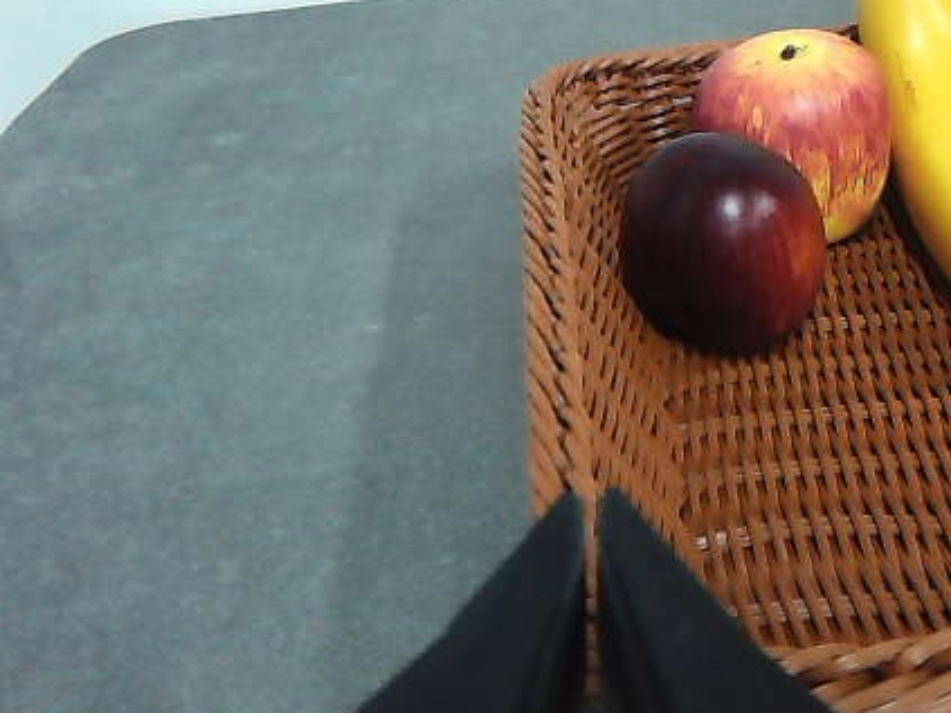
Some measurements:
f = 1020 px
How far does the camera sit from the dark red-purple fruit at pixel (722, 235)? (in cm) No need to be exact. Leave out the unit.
29

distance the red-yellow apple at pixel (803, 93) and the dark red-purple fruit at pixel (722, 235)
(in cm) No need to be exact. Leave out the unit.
7

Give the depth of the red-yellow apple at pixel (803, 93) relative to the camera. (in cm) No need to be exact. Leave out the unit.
33

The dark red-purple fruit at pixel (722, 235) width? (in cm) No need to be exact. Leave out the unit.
6

